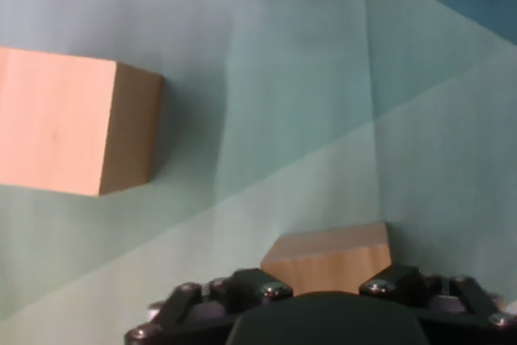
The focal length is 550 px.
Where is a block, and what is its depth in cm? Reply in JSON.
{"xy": [69, 107], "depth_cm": 24.1}
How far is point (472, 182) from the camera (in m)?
0.296
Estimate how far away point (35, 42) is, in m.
0.301
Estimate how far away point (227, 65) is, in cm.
29.9
